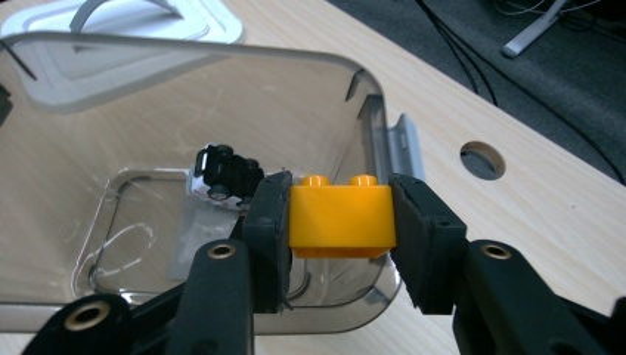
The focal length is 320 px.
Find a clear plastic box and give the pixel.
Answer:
[222,56]

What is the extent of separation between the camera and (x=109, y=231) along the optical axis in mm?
268

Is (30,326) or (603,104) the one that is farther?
(603,104)

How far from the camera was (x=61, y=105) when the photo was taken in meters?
0.224

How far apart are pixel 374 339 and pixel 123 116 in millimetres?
265

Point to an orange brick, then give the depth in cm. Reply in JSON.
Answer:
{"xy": [340, 219], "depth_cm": 9.1}

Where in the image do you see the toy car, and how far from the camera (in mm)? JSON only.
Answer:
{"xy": [222, 175], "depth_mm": 248}

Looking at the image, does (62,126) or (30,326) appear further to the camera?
(62,126)

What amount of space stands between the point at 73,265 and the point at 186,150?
0.132 metres

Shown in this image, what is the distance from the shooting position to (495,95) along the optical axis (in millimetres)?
1314

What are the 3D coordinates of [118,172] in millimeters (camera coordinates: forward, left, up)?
(295, 179, 5)

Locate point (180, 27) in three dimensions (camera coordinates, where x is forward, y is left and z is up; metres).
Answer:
(0.391, 0.161, 0.183)

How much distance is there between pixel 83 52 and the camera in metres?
0.199

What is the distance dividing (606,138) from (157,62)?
1639 mm

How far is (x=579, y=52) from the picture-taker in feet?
4.984

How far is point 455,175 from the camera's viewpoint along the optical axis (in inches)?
12.95

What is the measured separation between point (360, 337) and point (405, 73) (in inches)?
12.06

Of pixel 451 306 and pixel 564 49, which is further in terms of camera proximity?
pixel 564 49

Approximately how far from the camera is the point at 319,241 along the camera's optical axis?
88 millimetres

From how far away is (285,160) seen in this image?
0.306 metres
